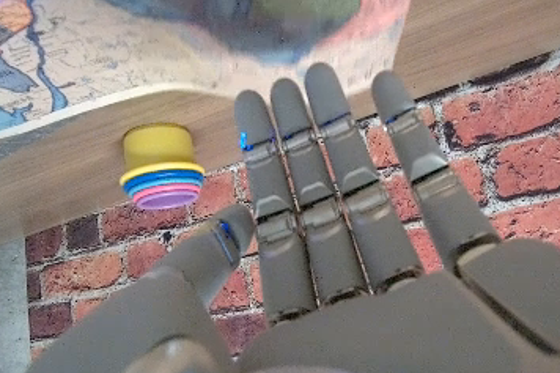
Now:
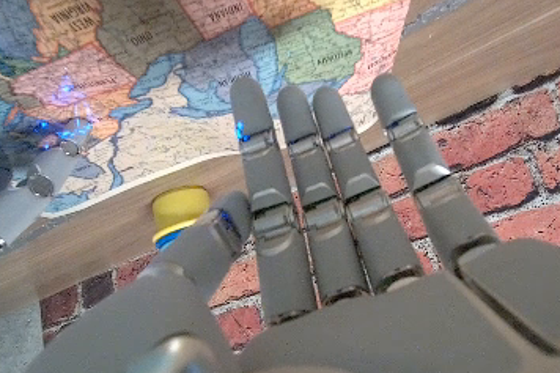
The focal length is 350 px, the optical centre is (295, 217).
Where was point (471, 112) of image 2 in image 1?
[513, 72]
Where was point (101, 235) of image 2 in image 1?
[72, 172]
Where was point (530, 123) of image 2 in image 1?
out of view
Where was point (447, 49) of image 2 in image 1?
out of view
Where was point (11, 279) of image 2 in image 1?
out of view
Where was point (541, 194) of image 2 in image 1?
out of view
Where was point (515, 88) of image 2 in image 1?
out of view
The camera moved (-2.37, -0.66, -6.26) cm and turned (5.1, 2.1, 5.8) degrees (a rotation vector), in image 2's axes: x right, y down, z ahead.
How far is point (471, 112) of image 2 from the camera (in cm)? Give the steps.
Same point in image 1: (513, 72)
Lens distortion: small, but non-square pixels can throw off triangulation
Depth by eye: about 49.9 cm
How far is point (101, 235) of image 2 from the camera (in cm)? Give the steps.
Same point in image 1: (72, 172)
Lens distortion: small
Without the rotation = (72, 172) rotated by (-5.1, -2.1, -5.8) degrees = (53, 226)
Disparity in x = 53 - 101 = -48 px
Pixels from centre = 53 - 295 = -242 px
Depth = (focal length * move right - pixels from centre * move ahead) / disparity = (350 * (-2.37) - (-242) * (-6.26)) / (-48) = (-829.5 - 1514.92) / (-48) = -2344.42 / (-48) = 48.8 cm
